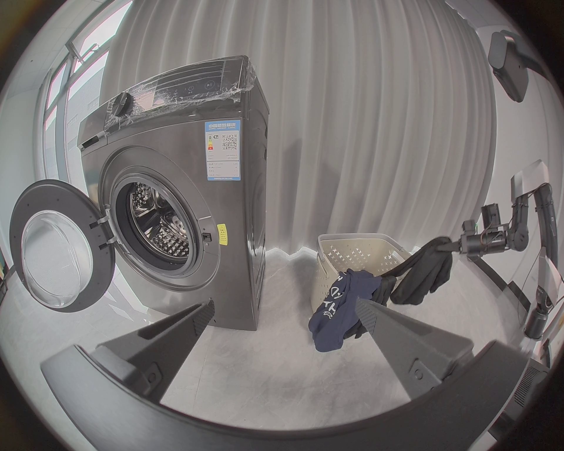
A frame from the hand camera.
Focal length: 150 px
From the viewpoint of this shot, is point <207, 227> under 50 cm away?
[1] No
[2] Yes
2

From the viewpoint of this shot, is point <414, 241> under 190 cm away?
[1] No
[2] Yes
2

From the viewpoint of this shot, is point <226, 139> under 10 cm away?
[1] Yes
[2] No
2

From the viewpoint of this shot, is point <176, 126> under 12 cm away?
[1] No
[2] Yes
1

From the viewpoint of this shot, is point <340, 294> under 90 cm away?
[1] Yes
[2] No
1

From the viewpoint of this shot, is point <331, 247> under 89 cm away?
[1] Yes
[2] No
1

